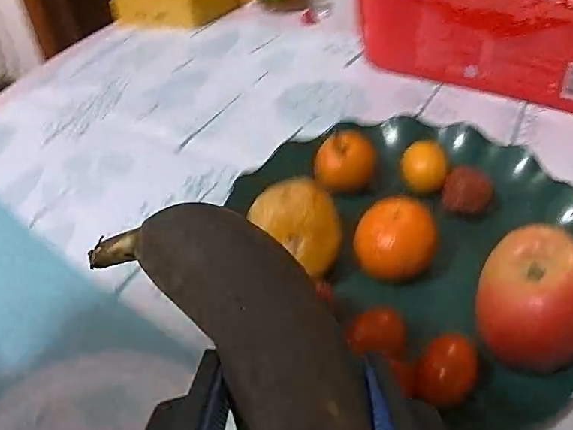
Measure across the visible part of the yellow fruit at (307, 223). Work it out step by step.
True size ~ 5.1 cm
Endpoints: (267, 188), (338, 251)
Apparent size = sqrt((338 - 267)**2 + (251 - 188)**2) = 95 px
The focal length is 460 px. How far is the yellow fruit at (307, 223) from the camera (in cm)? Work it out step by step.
Depth = focal length * true size / apparent size = 460 * 5.1 / 95 = 24.7 cm
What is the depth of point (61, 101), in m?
0.480
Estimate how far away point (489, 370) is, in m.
0.212
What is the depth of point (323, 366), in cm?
10.5
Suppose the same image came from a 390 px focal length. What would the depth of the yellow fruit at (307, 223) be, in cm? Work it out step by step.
Depth = focal length * true size / apparent size = 390 * 5.1 / 95 = 20.9 cm
